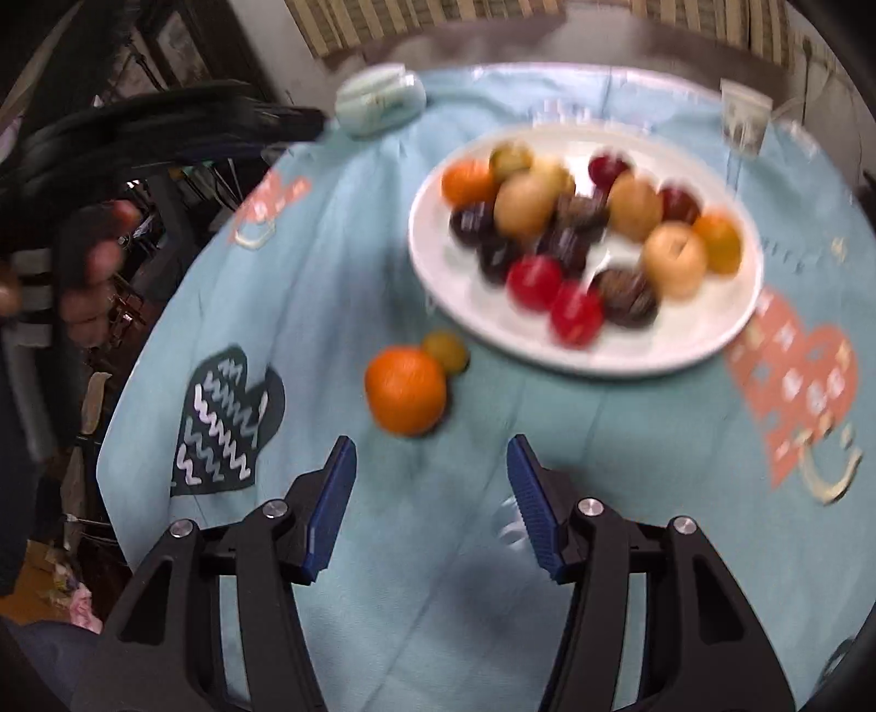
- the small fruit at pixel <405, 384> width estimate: 41 mm
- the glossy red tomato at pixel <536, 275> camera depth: 172 mm
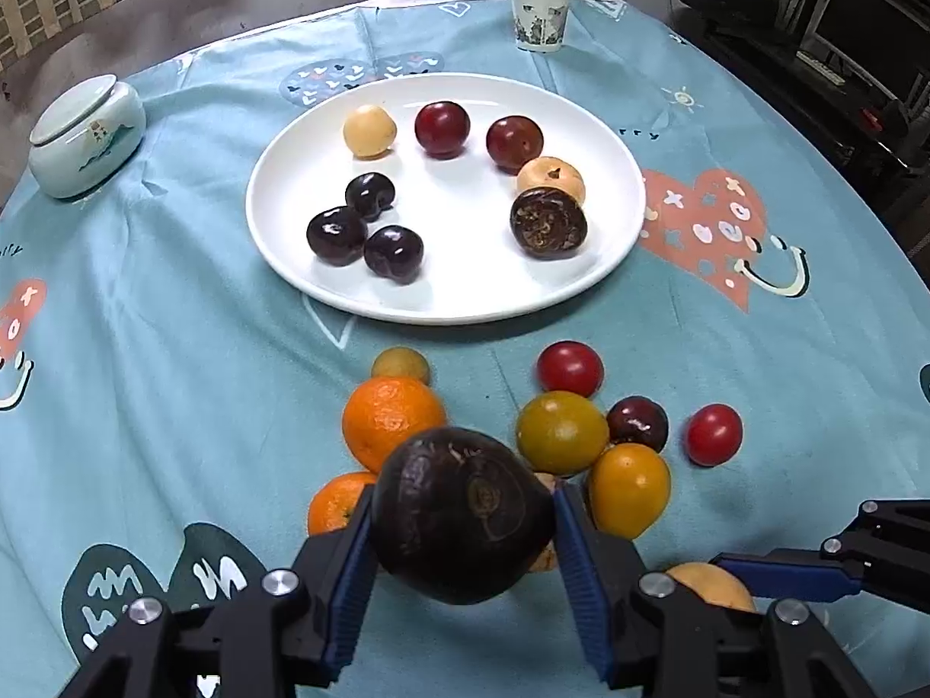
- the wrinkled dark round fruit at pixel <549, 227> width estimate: 42 mm
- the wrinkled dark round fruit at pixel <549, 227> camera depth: 246 mm
